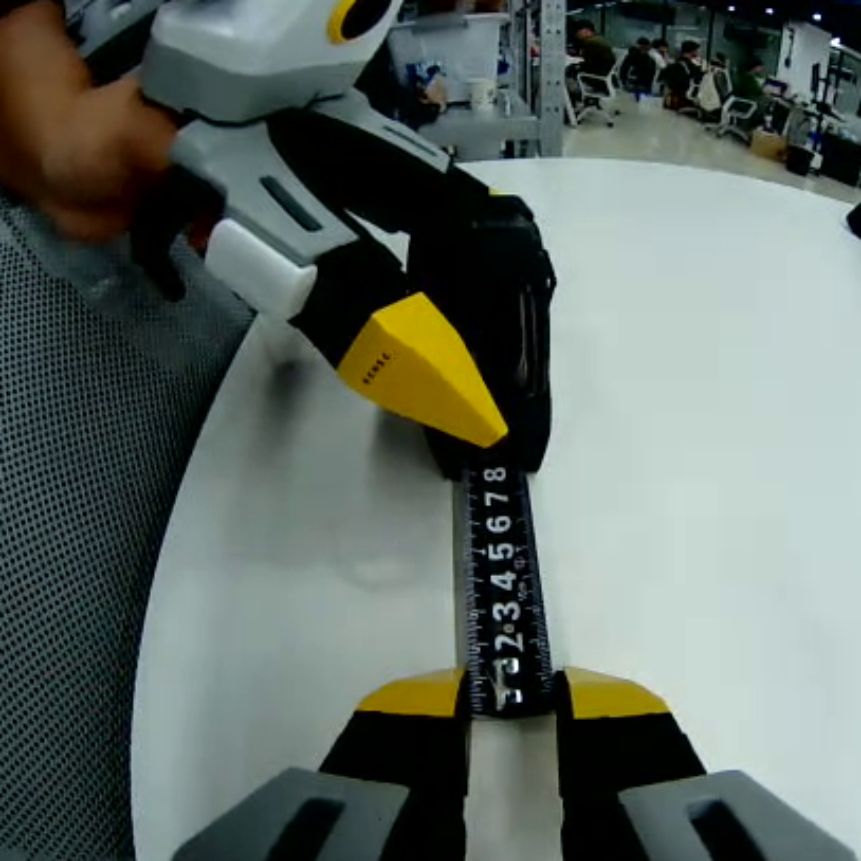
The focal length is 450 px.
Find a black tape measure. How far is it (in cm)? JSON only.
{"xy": [508, 661], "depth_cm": 11.7}
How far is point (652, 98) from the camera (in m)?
3.726
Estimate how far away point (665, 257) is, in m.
0.270
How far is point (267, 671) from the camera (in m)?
0.125
